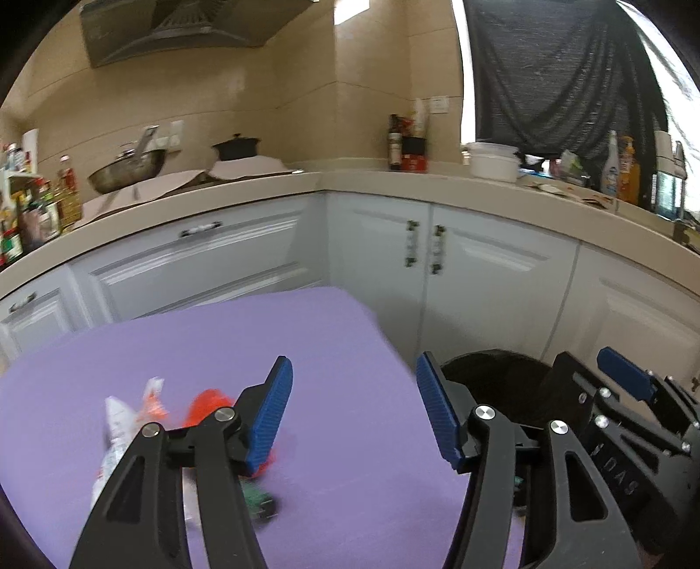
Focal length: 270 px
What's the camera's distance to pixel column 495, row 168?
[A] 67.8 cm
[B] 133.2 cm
[A]
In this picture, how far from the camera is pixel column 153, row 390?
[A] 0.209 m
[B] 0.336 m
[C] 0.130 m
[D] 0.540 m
[A]
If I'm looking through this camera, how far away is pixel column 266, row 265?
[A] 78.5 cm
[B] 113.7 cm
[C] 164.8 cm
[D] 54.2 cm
[A]
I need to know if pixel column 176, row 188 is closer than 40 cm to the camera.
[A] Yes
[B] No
[B]
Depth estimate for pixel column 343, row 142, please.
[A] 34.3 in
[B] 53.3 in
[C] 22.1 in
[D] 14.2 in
[A]
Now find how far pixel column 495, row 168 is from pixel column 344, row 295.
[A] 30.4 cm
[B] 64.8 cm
[B]
